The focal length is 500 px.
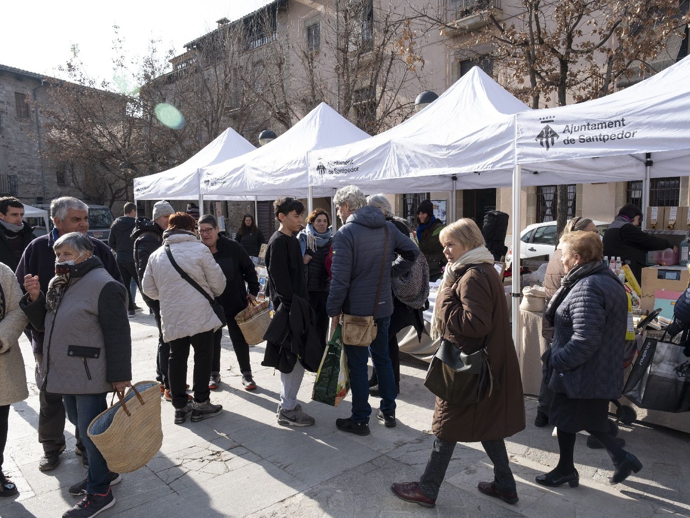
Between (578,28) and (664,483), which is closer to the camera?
(664,483)

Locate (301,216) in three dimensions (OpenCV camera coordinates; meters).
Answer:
(-0.33, -0.32, 3.84)

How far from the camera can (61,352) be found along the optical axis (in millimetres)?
2695

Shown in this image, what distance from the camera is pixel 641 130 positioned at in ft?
11.0

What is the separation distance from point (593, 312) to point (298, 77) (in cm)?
1759

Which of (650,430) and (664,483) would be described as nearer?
(664,483)

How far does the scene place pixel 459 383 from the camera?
8.27ft

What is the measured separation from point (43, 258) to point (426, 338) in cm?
352

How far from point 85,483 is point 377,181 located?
665 centimetres

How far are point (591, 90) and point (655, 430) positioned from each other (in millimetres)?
8210

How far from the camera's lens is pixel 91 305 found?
2.68m

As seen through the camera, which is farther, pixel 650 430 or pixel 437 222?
pixel 437 222

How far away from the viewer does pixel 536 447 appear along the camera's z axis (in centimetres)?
345

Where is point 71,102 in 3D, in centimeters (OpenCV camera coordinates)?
(-1020, -582, 1897)

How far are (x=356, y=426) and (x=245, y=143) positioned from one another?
814 centimetres

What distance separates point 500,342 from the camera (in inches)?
99.7

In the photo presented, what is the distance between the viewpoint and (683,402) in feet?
10.3

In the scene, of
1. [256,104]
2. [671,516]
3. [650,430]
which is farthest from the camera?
[256,104]

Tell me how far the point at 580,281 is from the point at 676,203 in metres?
12.8

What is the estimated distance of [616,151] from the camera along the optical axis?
3488mm

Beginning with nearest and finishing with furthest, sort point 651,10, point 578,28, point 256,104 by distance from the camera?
point 651,10 < point 578,28 < point 256,104

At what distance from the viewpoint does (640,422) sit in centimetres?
376

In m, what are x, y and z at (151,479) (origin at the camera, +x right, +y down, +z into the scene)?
(-1.21, 1.38, 3.18)
